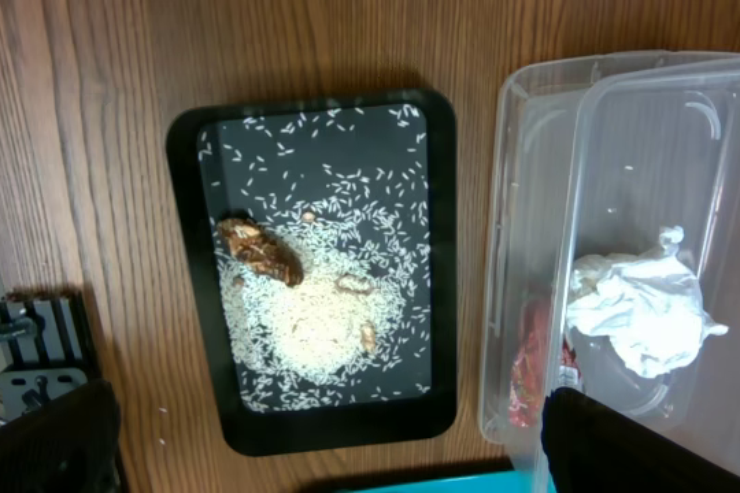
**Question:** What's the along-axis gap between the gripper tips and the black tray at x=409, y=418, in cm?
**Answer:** 21.6

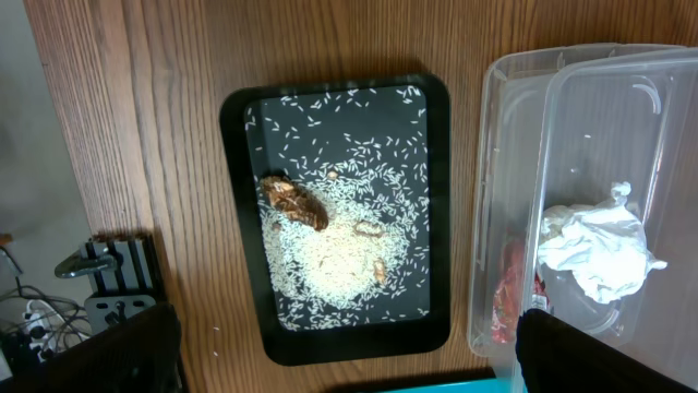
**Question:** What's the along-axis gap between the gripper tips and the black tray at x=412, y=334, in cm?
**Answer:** 21.6

